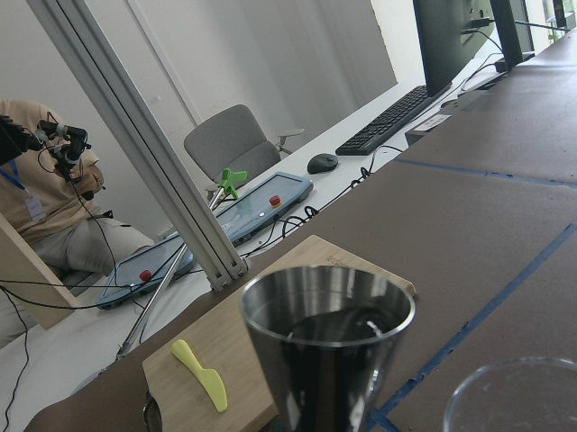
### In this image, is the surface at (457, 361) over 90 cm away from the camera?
nope

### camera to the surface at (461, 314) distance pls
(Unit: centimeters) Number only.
44.8

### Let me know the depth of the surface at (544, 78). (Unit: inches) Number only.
33.5

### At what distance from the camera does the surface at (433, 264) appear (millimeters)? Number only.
534

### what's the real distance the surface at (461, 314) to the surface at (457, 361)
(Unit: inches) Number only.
2.4

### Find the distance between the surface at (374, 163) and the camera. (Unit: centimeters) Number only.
113.8

